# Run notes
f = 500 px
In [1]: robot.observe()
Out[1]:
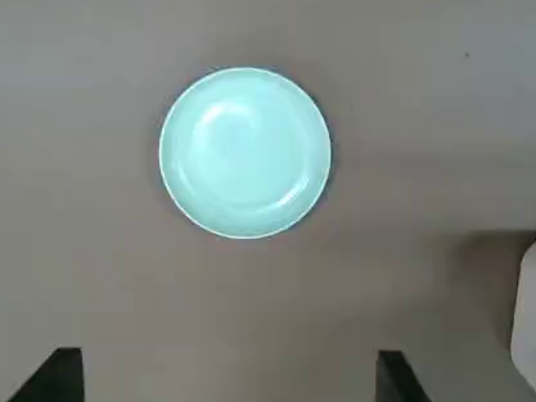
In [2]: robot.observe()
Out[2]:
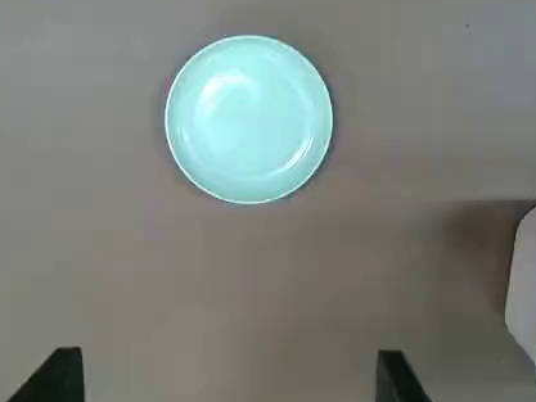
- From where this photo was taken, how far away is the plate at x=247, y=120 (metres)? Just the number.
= 0.609
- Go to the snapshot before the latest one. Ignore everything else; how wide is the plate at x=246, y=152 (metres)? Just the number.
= 0.202
